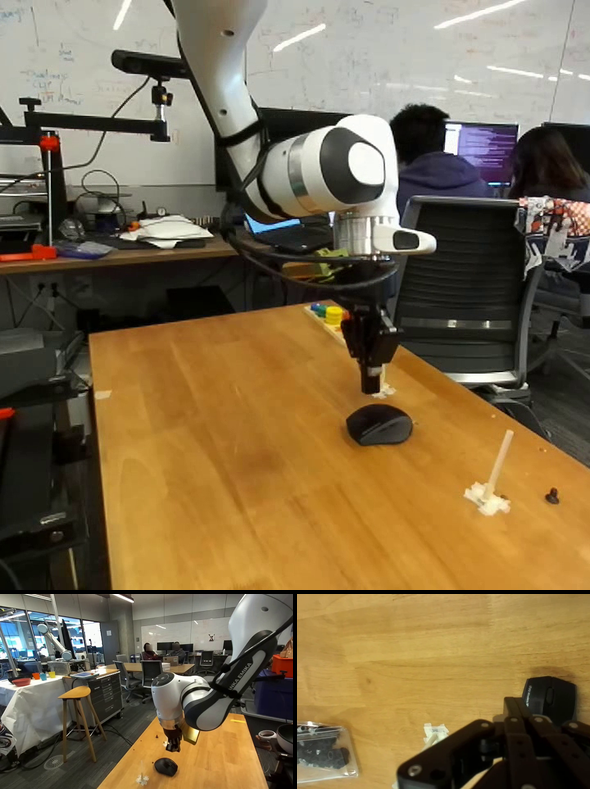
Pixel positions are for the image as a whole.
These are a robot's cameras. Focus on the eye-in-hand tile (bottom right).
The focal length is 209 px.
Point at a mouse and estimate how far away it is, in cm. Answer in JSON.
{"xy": [562, 700], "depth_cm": 22.5}
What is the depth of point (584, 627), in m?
0.22
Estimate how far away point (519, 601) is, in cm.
23.7
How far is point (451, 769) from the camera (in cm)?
9.3
